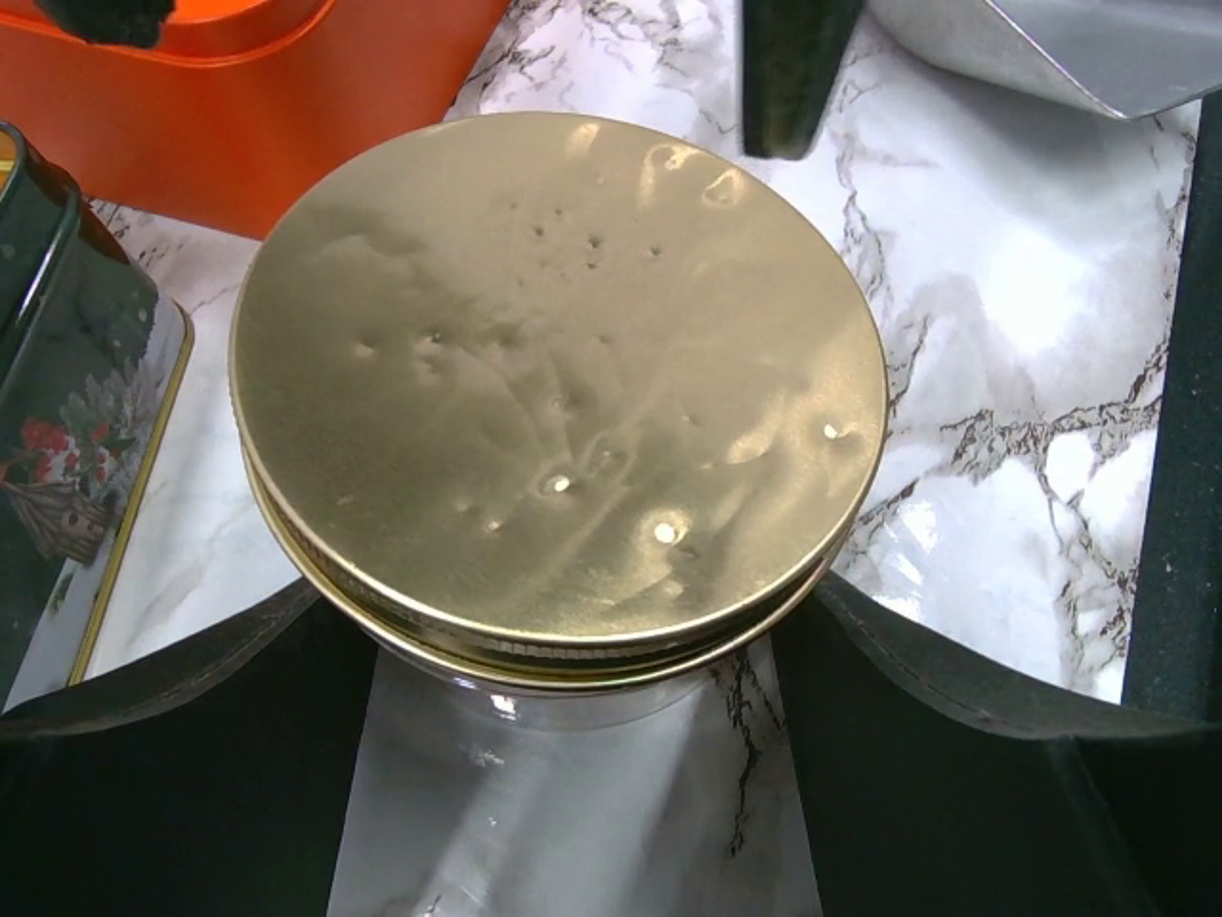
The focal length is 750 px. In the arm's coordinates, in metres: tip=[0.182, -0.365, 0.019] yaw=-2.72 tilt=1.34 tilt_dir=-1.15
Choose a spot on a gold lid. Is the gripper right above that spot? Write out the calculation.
Gold lid: pixel (562, 381)
Going straight down, the gripper lands at: (584, 561)
Error right in the picture ≈ 0.002 m
Error up in the picture ≈ -0.001 m
Picture right, in the arm's axes = (cos(yaw), sin(yaw)) = (cos(-2.72), sin(-2.72)) = (-0.912, -0.409)
Picture up, in the arm's axes = (-sin(yaw), cos(yaw)) = (0.409, -0.912)
Move = error right × picture right + error up × picture up = 0.002 × (-0.912, -0.409) + (-0.001) × (0.409, -0.912) = (-0.002, 0.000) m
Target = tip + move = (0.182, -0.365) + (-0.002, 0.000) = (0.180, -0.365) m
Length of the move = √((-0.002)² + 0.000²) = 0.002 m
Lined up (within 0.02 m)? 0.002 < 0.02, so yes
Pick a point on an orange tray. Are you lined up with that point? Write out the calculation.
Orange tray: pixel (210, 128)
Going straight down, the gripper lands at: (584, 561)
Error right in the picture ≈ -0.079 m
Error up in the picture ≈ 0.086 m
Picture right, in the arm's axes = (cos(yaw), sin(yaw)) = (cos(-2.72), sin(-2.72)) = (-0.912, -0.409)
Picture up, in the arm's axes = (-sin(yaw), cos(yaw)) = (0.409, -0.912)
Move = error right × picture right + error up × picture up = -0.079 × (-0.912, -0.409) + 0.086 × (0.409, -0.912) = (0.107, -0.046) m
Target = tip + move = (0.182, -0.365) + (0.107, -0.046) = (0.289, -0.411) m
Length of the move = √(0.107² + (-0.046)²) = 0.116 m
Lined up (within 0.02 m)? 0.116 ≥ 0.02, so no
